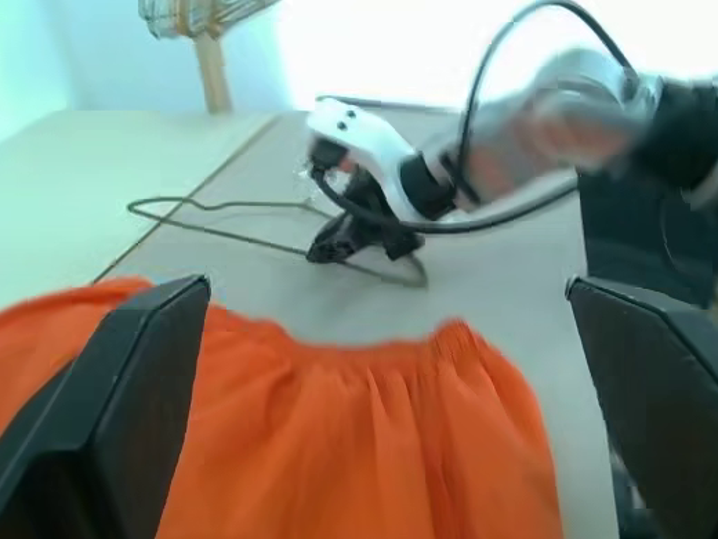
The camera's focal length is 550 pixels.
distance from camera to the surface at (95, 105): 94 cm.
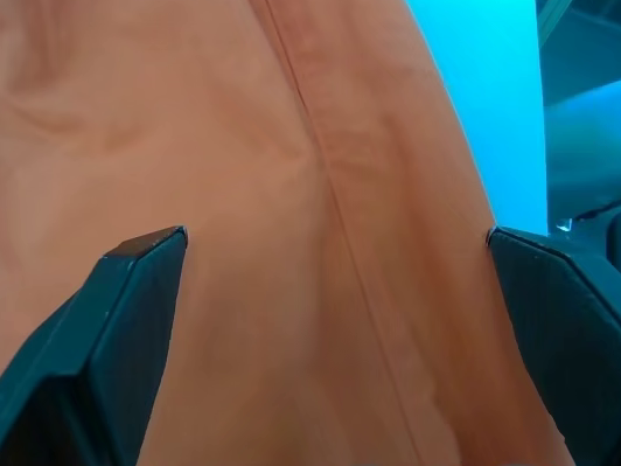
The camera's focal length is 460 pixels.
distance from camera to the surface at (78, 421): 6 cm.
